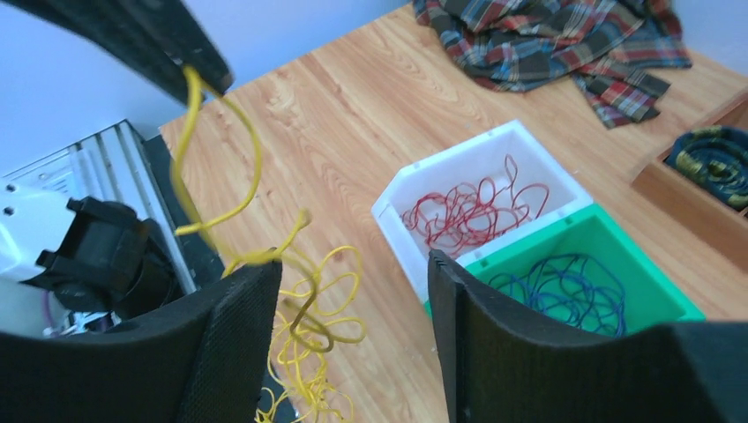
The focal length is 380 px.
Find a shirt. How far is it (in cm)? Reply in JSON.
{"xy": [564, 44], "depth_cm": 54.0}
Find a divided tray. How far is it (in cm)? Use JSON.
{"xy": [679, 189], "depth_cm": 39.0}
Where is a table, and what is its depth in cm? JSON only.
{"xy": [353, 106], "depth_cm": 55.3}
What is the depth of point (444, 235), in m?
0.424
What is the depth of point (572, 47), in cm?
53.8
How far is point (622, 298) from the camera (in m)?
0.347
